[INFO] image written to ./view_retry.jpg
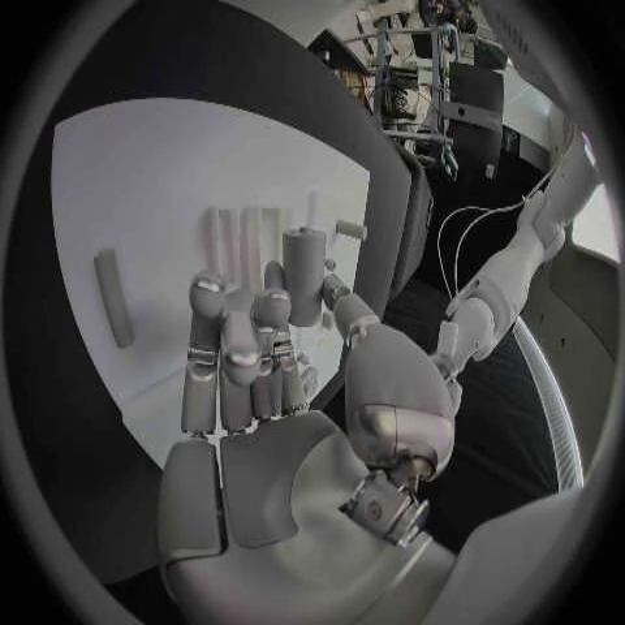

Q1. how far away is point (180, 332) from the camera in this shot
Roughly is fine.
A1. About 5 inches.

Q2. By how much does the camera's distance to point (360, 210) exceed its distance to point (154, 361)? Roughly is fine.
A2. About 7 inches.

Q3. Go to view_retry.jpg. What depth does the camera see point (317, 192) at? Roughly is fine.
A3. About 7 inches.

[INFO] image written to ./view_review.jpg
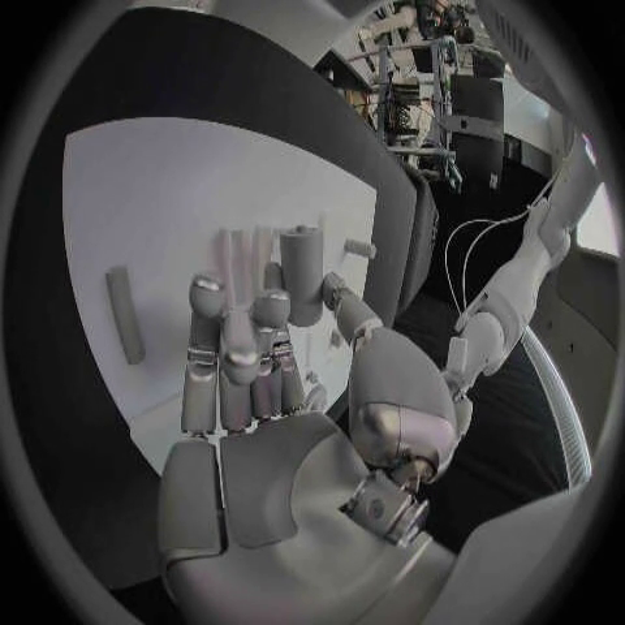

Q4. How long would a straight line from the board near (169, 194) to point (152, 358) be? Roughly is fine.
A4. About 4 inches.

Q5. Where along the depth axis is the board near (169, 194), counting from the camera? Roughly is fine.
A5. About 3 inches.

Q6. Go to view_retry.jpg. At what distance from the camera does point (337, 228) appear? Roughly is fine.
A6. About 9 inches.

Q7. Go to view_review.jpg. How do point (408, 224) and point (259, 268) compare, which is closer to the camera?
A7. Point (259, 268).

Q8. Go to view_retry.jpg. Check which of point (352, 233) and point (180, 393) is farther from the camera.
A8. Point (352, 233).

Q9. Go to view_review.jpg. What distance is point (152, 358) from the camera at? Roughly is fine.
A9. About 4 inches.

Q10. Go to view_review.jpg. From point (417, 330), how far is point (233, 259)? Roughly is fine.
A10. About 87 inches.

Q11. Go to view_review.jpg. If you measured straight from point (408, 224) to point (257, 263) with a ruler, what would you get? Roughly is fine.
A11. About 22 inches.

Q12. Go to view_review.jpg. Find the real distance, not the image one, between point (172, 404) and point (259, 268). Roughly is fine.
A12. About 5 inches.

